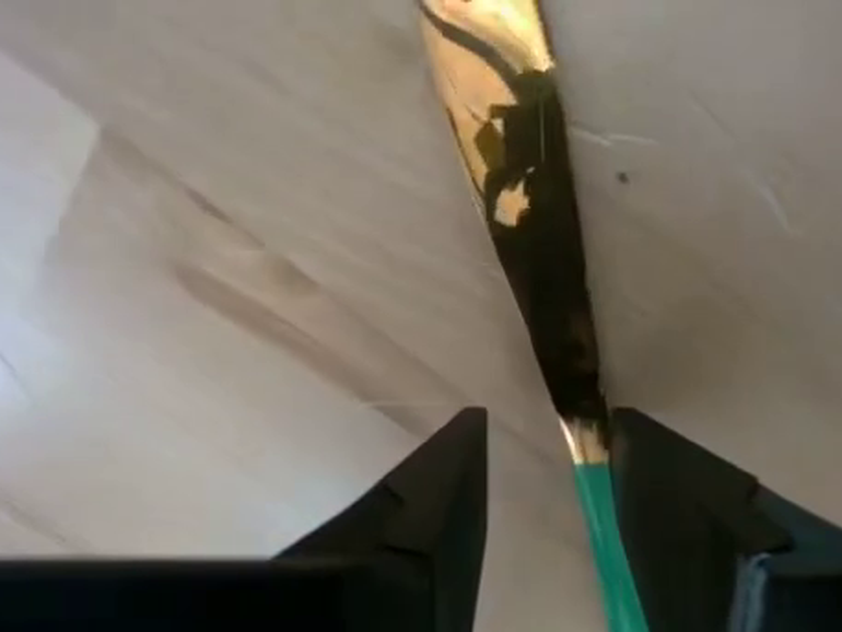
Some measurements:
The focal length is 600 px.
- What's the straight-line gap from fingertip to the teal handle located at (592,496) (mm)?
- It's 13 millimeters.
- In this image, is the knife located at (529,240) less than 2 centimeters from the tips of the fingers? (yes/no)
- No.
